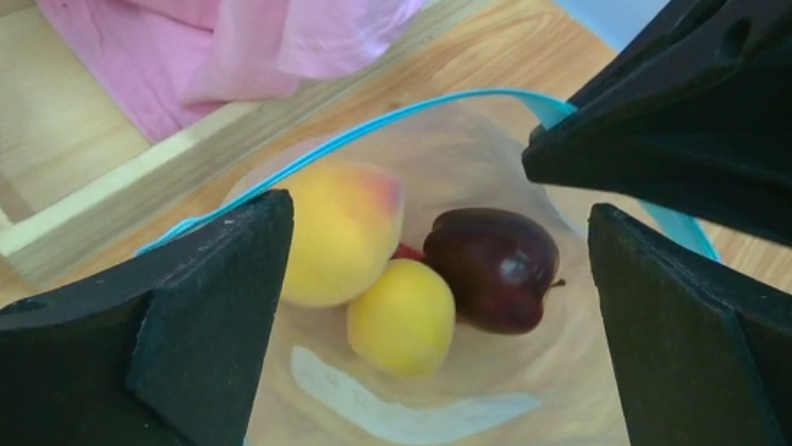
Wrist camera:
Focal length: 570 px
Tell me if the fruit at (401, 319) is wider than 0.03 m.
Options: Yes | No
Yes
